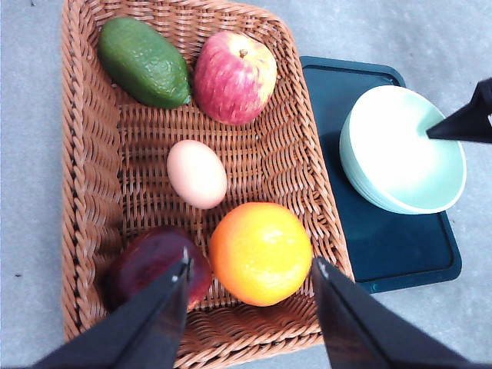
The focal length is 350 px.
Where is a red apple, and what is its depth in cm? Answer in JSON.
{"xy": [234, 78], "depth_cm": 27.9}
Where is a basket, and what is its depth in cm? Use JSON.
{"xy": [118, 194], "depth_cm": 27.9}
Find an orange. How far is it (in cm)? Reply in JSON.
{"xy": [260, 250], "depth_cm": 24.5}
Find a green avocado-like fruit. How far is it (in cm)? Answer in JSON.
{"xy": [142, 61], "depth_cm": 27.4}
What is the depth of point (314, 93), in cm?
40.7
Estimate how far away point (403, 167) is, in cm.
39.8
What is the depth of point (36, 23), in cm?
32.1
